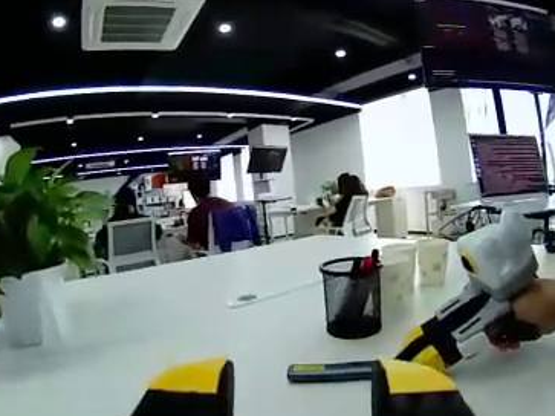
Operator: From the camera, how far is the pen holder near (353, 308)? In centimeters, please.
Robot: 40.9 cm from the camera.
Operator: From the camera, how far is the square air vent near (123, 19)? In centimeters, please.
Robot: 189.2 cm from the camera.
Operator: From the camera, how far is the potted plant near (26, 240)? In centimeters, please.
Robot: 34.1 cm from the camera.
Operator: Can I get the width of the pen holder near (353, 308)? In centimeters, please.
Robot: Just about 7.4 cm.
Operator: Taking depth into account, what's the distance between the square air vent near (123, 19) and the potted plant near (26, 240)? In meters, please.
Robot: About 2.444 m apart.
